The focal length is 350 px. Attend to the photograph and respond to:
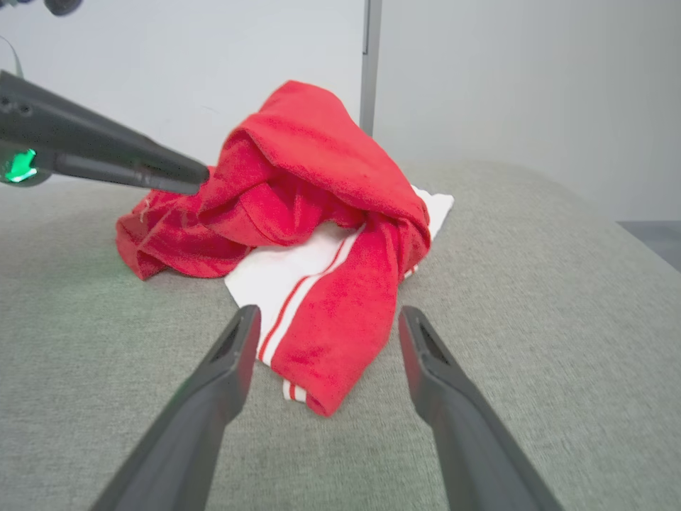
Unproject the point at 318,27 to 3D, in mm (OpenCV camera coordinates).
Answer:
(-33, -347, 526)

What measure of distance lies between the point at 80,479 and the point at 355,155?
0.671 ft

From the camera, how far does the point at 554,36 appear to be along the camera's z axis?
0.604 m

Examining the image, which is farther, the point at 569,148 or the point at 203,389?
the point at 569,148

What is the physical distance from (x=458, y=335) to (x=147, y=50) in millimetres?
575

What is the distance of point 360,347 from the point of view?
176 millimetres

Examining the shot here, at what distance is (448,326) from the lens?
22.4 centimetres

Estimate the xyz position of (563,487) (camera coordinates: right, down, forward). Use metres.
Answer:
(0.100, 0.104, 0.158)

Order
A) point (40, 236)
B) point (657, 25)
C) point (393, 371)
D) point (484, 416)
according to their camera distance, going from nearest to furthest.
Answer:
point (484, 416) → point (393, 371) → point (40, 236) → point (657, 25)

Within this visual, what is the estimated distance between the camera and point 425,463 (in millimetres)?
163

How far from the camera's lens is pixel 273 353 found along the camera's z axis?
179mm

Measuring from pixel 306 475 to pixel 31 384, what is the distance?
15.5 centimetres

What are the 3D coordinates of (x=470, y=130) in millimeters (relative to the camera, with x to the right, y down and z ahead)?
(248, -238, 680)

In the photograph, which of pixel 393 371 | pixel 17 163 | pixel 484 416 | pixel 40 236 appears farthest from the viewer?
pixel 40 236

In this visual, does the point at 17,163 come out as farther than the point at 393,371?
No

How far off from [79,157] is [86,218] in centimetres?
19.0

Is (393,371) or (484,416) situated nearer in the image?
(484,416)

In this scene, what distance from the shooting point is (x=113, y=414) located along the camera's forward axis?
168mm

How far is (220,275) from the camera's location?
24.2cm

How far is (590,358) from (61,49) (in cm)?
70.8

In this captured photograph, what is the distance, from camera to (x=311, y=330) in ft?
0.591

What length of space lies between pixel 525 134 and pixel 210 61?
595 millimetres

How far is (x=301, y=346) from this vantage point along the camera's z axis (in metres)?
0.175
